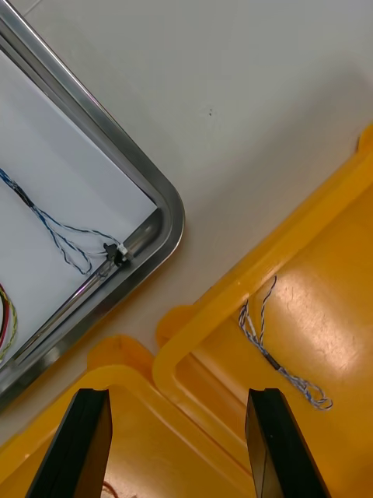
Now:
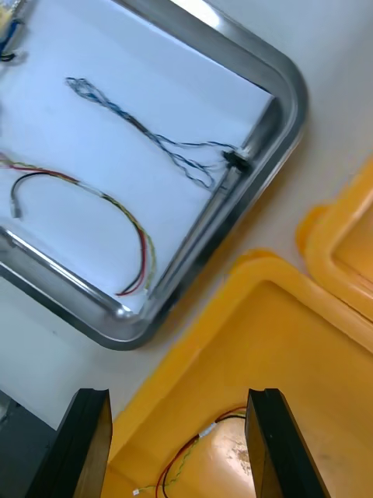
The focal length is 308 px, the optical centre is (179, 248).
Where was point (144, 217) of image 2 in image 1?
[13, 287]
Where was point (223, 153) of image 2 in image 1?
[104, 245]
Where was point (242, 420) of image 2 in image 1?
hidden
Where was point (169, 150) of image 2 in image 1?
[52, 229]
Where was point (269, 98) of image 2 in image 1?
[153, 207]
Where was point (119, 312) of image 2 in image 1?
out of view
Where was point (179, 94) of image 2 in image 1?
[73, 180]
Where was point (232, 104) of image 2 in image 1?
[121, 202]
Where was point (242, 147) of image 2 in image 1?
[124, 243]
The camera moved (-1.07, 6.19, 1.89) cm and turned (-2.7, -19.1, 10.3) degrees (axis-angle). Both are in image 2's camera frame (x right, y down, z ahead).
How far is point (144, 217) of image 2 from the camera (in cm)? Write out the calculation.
In image 1: (13, 287)
Lens distortion: small
With the camera's turn undone = (13, 287) rotated by (2.7, 19.1, -10.3) degrees = (136, 286)
Shift in y = 286 - 217 = 69 px
Pixels from centre = 286 - 248 = 38 px
Depth = (focal length * move down - pixels from centre * move ahead) / shift = (308 * 6.19 - 38 * 1.89) / 69 = (1906.52 - 71.82) / 69 = 1834.7 / 69 = 26.6 cm
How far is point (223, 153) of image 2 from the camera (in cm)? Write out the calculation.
In image 1: (104, 245)
Lens distortion: small
With the camera's turn undone = (104, 245) rotated by (2.7, 19.1, -10.3) degrees = (207, 235)
Shift in y = 235 - 153 = 82 px
Pixels from centre = 235 - 248 = -13 px
Depth = (focal length * move down - pixels from centre * move ahead) / shift = (308 * 6.19 - (-13) * 1.89) / 82 = (1906.52 - (-24.57)) / 82 = 1931.09 / 82 = 23.5 cm
